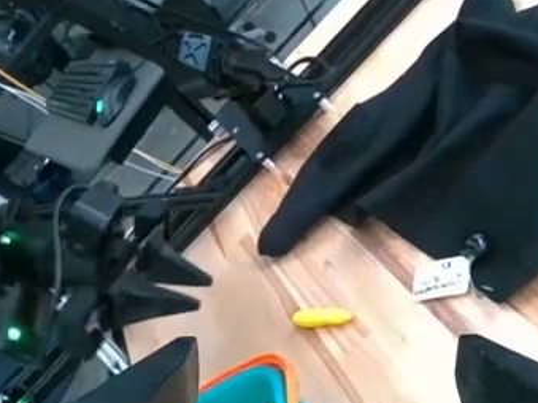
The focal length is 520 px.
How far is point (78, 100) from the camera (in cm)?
120.8
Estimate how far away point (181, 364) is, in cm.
9.1
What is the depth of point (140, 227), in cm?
53.6
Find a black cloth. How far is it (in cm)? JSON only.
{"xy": [430, 162], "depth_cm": 45.8}
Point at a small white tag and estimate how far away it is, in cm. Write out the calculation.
Location: (441, 281)
Opposite edges: (413, 283), (469, 274)
Apparent span = √((469 − 413)² + (283 − 274)²) = 57 px
Real span ≈ 4.8 cm
Distance from the camera = focal length × real span / apparent span = 520 × 4.8 / 57 = 43.8 cm
